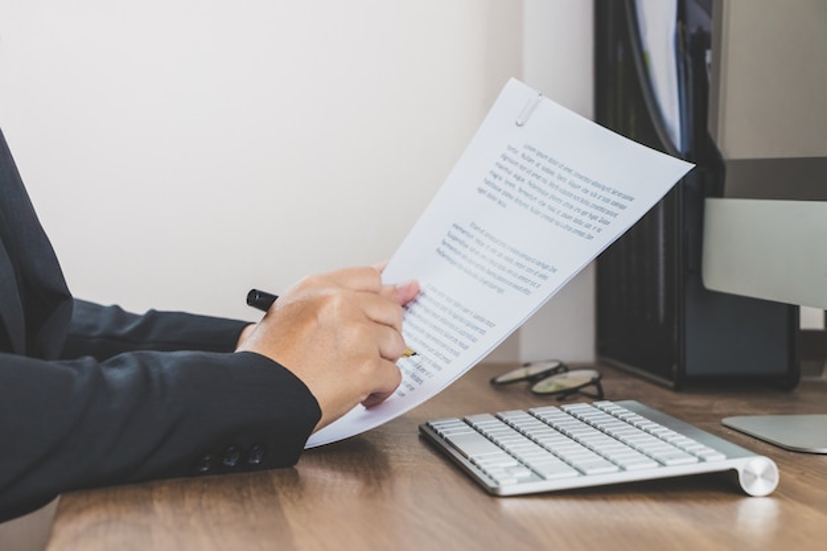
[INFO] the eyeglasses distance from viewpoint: 140 cm
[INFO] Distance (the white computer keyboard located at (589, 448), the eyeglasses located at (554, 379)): 34 cm
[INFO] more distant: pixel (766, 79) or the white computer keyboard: pixel (766, 79)
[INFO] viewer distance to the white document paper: 113 cm
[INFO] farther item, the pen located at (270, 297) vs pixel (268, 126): pixel (268, 126)
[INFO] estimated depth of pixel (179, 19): 155 cm
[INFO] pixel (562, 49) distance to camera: 161 cm
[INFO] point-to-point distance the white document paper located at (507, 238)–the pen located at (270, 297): 17 cm
